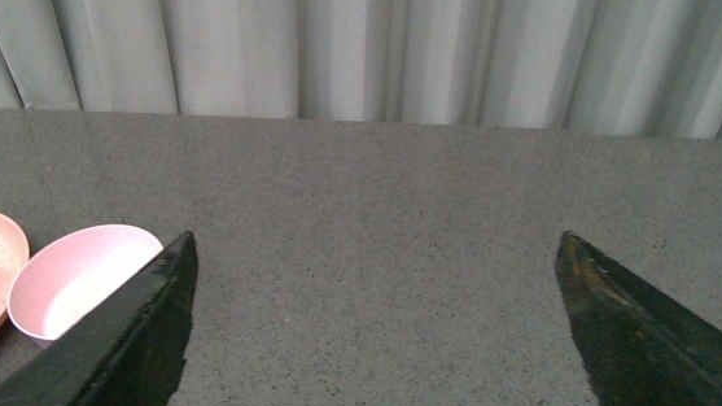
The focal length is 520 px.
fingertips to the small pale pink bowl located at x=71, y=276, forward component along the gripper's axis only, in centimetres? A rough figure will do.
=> approx. 25 cm
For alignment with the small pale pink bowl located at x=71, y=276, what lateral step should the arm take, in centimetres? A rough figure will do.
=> left by 23 cm
